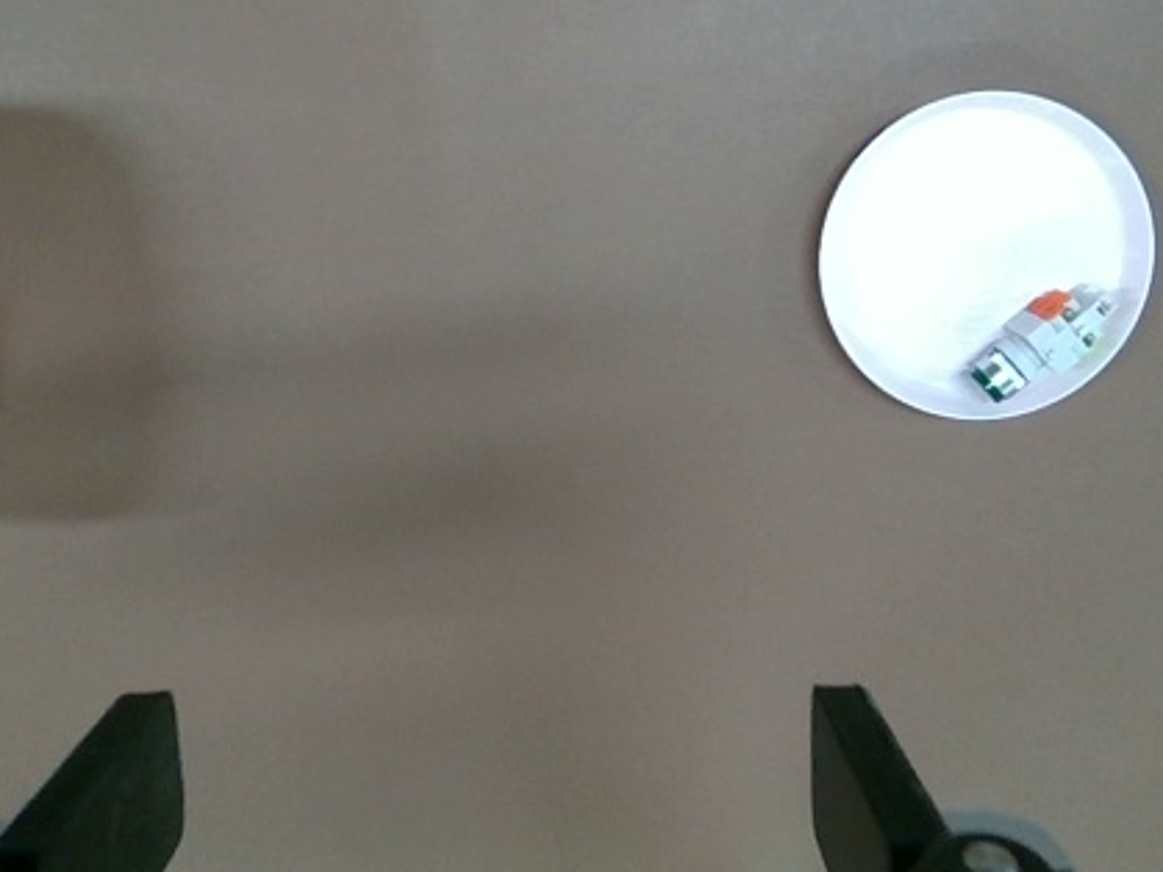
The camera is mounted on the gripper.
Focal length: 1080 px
Q1. 8 cm of clearance, enough for the plate at pixel (989, 201)?
1) No 2) Yes
A1. 1) No

